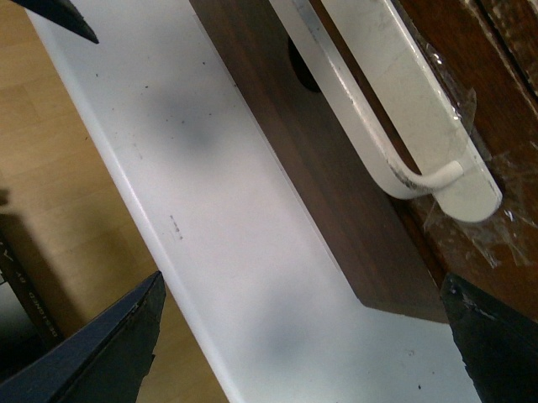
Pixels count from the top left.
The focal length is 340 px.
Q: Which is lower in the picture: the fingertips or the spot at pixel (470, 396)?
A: In the picture, the spot at pixel (470, 396) appears lower than the fingertips.
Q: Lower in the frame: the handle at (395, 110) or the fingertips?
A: In the frame, the fingertips appear lower than the handle at (395, 110).
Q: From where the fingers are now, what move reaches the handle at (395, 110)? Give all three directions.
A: 49 mm right, 32 mm up and 76 mm forward in the gripper frame.
